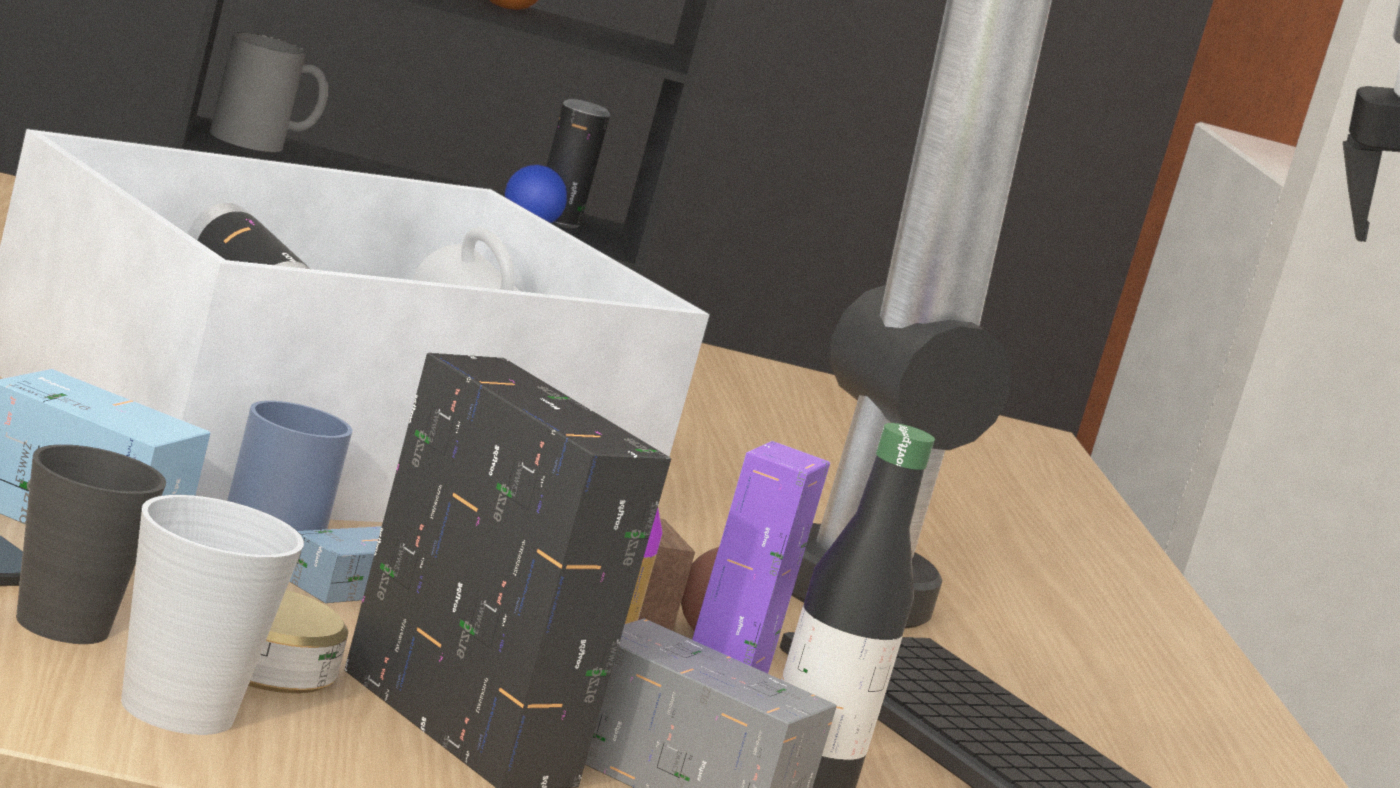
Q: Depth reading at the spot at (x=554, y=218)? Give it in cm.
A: 338 cm.
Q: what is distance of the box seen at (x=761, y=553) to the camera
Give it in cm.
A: 182 cm.
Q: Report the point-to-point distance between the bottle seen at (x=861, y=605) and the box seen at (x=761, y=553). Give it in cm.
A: 7 cm.
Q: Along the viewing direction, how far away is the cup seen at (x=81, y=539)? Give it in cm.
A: 175 cm.
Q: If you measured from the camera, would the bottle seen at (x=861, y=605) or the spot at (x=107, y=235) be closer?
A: The bottle seen at (x=861, y=605).
